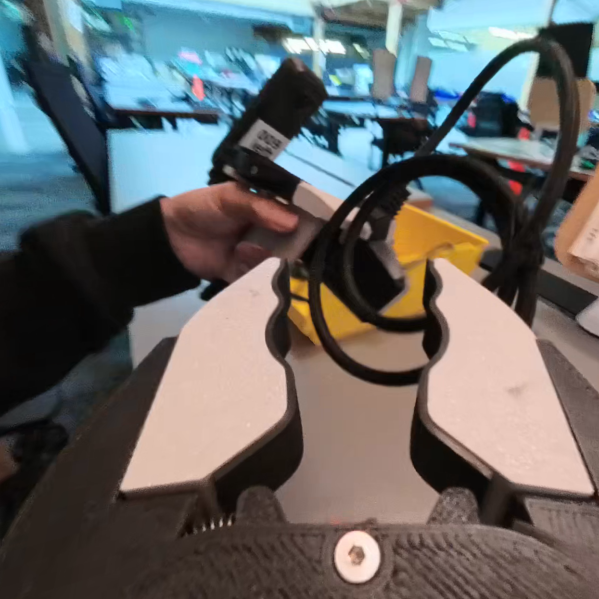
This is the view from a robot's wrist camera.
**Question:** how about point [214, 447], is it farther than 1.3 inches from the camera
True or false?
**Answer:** true

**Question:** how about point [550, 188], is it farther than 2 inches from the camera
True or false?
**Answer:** true

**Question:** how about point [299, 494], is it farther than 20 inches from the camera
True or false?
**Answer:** false

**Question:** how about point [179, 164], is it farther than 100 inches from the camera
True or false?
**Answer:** false

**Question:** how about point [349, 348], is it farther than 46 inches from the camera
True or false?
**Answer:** false

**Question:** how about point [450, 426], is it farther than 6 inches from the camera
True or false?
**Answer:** false

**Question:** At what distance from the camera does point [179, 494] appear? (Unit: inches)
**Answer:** 2.6

